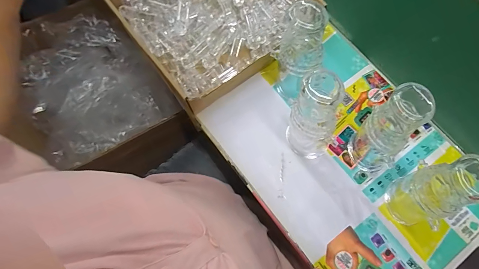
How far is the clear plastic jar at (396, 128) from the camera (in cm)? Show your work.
Opposite edges: (425, 87), (356, 165)
Real size ≈ 15.4 cm
Size in the image = √((425 − 356)² + (165 − 87)²) = 104 px
Focal length ≈ 280 px
Depth = focal length × real size ÷ size in the image = 280 × 15.4 ÷ 104 = 41.5 cm
